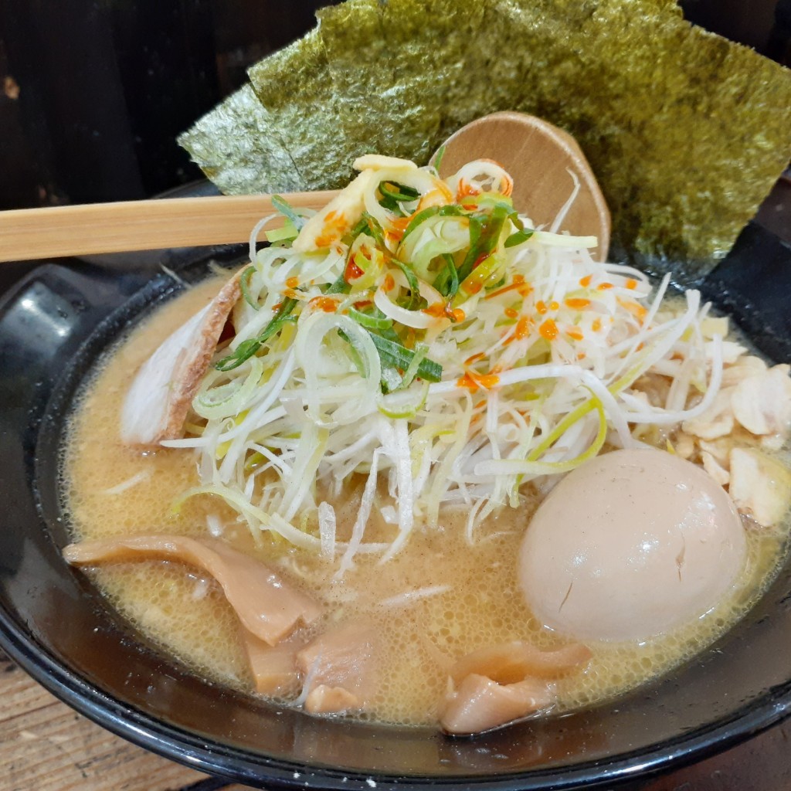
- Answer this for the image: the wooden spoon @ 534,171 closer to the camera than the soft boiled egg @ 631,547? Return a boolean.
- false
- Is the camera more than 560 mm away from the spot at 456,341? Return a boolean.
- false
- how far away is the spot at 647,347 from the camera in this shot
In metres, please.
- around 0.252 m
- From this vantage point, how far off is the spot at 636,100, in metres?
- around 0.288 m
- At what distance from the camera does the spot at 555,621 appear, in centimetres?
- around 21.5 cm
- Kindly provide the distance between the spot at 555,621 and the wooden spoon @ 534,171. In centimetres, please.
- around 13.9 cm
